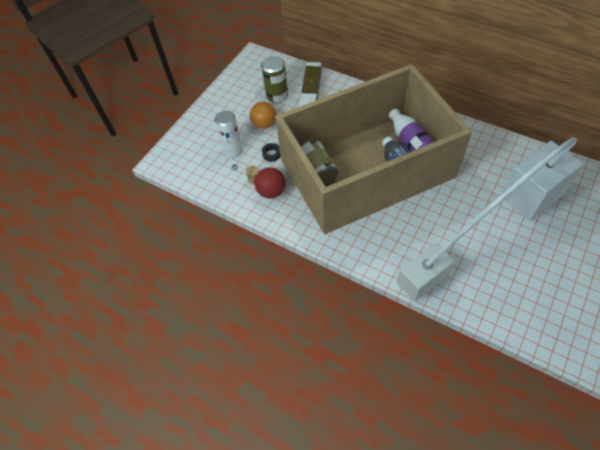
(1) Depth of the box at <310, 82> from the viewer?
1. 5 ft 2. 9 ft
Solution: 1
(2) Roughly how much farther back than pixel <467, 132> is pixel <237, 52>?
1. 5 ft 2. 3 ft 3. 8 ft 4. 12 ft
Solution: 1
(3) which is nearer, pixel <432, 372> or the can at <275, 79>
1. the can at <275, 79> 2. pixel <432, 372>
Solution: 1
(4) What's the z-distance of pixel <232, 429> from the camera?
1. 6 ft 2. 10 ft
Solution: 1
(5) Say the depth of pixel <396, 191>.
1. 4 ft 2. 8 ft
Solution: 1
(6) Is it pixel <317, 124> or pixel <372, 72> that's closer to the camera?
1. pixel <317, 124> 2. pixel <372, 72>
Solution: 1
